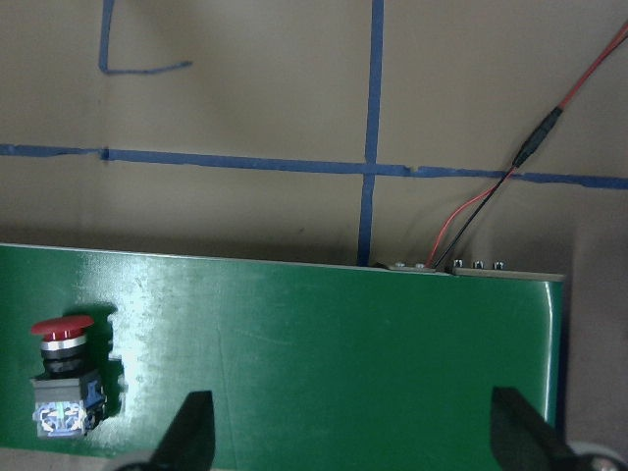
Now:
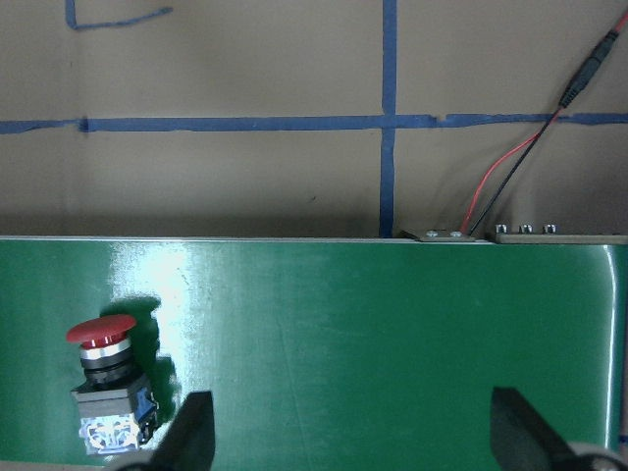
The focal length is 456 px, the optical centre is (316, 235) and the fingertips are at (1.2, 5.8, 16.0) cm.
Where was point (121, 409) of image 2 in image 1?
[72, 396]
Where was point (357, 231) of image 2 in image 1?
[337, 260]
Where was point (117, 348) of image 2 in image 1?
[74, 342]
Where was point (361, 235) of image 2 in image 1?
[339, 263]
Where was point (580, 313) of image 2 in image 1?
[522, 337]
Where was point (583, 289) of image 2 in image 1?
[525, 317]
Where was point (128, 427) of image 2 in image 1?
[76, 413]
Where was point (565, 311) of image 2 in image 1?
[510, 335]
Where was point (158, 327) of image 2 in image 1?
[113, 330]
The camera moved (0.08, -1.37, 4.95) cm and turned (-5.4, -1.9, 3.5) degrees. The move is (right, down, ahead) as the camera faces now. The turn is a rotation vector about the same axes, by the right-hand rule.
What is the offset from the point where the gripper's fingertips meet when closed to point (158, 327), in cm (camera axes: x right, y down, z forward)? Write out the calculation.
Match in image 1: (113, 330)
Lens distortion: small
Without the rotation = (113, 330) rotated by (5.4, 1.9, -3.5) degrees = (139, 296)
Parallax in y = 296 - 327 = -31 px
Pixels from centre = 296 - 235 = 61 px
Depth = (focal length * move down - pixels from centre * move ahead) / parallax = (456 * (-1.37) - 61 * 4.95) / (-31) = (-624.72 - 301.95) / (-31) = -926.67 / (-31) = 29.9 cm
Right of the camera = (x - centre x) * depth / focal length = (158 - 316) * 29.9 / 456 = -10.4 cm
Down from the camera = (y - centre y) * depth / focal length = (327 - 235) * 29.9 / 456 = 6.0 cm
Offset = (right, down, depth) - fingertips = (-10.4, 6.0, 29.9) - (1.2, 5.8, 16.0) = (-11.6, 0.2, 13.9) cm
Between the fingers? no
